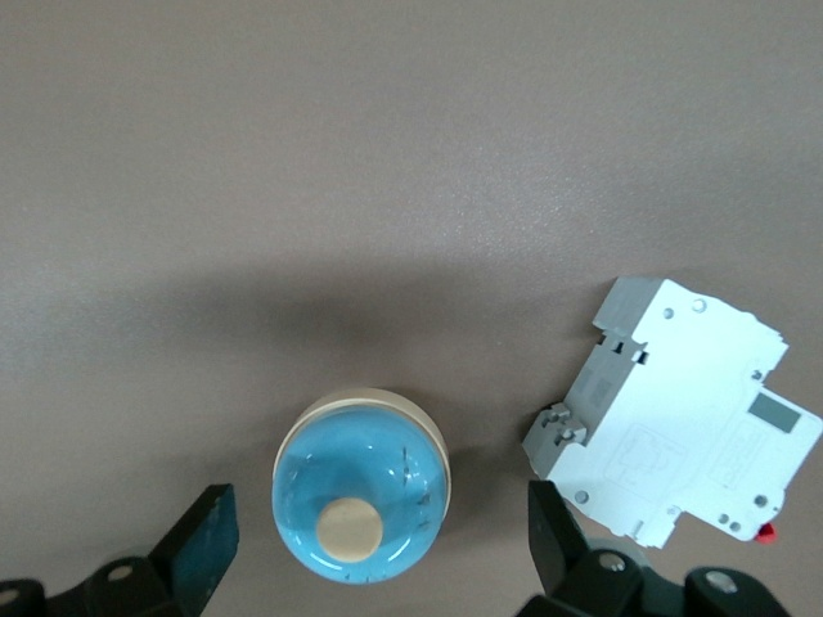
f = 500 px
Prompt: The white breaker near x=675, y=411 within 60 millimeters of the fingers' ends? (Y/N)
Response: N

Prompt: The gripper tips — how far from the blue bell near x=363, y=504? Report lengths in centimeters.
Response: 1.7 centimeters

